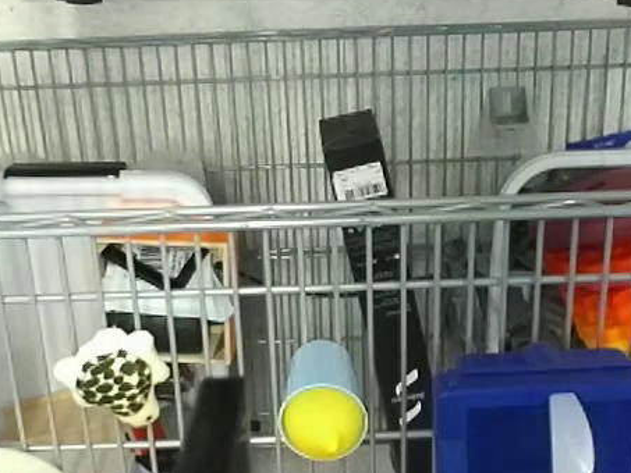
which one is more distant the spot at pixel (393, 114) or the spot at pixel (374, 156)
spot at pixel (393, 114)

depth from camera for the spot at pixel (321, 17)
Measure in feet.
4.1

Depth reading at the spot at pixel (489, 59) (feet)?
4.0

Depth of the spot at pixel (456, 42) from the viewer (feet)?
4.0

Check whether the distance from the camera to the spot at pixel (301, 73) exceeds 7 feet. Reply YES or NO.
NO

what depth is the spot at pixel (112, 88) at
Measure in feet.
4.0

